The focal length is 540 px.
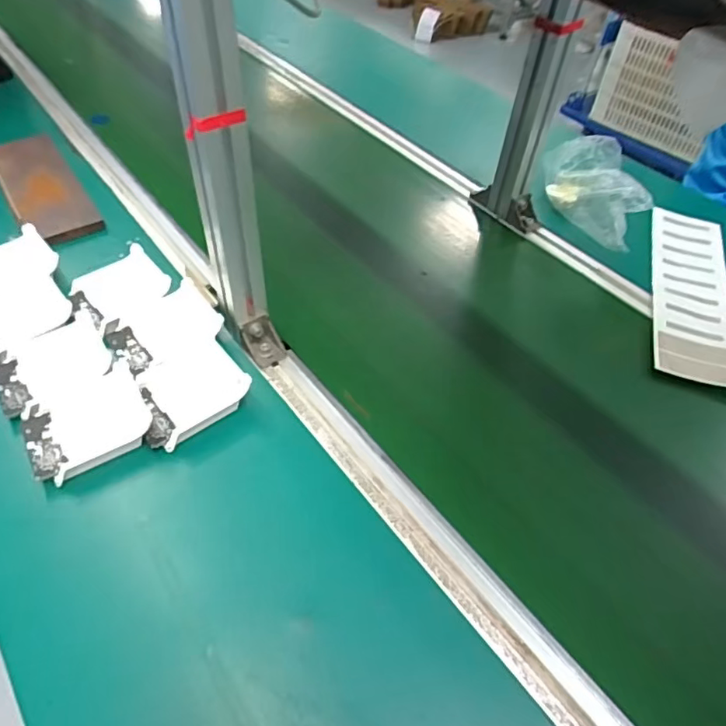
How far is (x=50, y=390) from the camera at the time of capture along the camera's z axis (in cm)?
54.9

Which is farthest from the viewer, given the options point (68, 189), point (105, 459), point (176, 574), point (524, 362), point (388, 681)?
point (68, 189)

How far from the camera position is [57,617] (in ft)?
1.421

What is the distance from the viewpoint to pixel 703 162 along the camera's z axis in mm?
1036

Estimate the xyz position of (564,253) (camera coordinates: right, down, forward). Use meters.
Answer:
(0.304, -0.166, 0.819)

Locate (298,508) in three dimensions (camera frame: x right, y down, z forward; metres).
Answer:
(-0.060, 0.134, 0.500)

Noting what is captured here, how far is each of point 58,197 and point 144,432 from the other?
18.73 inches

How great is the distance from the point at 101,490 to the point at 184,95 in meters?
0.357

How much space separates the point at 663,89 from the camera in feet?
7.813

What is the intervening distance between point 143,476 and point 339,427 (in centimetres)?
19.6

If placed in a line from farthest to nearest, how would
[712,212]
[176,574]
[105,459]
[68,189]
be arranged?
[712,212], [68,189], [105,459], [176,574]

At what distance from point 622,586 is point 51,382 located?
1.904 feet

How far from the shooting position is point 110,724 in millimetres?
386

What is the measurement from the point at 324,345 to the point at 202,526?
0.256m

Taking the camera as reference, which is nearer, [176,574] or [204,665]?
[204,665]

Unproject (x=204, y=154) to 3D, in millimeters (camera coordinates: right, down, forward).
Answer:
(-136, -178, 465)

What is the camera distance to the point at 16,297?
630 millimetres

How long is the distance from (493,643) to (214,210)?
1.456 feet

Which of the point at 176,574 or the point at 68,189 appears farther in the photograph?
the point at 68,189

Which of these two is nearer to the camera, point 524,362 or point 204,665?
point 204,665

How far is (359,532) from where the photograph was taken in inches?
19.22

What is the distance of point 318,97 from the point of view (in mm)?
1157

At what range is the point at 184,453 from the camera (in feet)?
1.754
